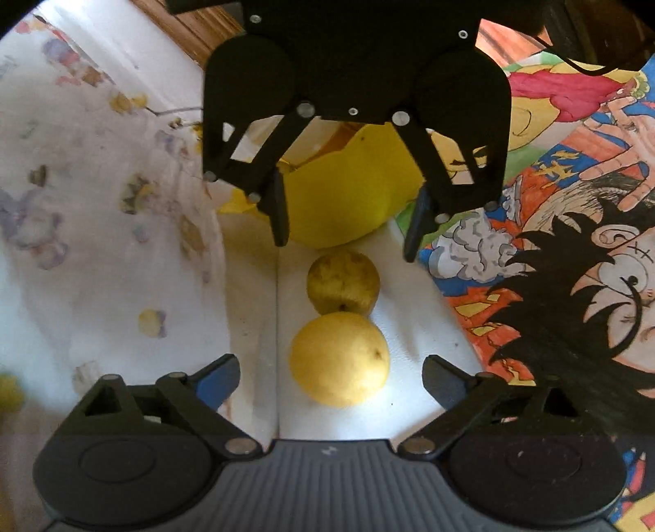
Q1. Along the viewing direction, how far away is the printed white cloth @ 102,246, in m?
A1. 0.128 m.

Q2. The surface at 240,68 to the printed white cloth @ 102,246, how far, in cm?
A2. 11.4 cm.

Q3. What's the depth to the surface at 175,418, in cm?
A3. 6.9 cm.

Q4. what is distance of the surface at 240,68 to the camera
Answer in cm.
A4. 9.0 cm.

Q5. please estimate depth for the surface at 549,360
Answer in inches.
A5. 4.6 in.

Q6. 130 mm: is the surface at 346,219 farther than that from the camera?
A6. Yes.

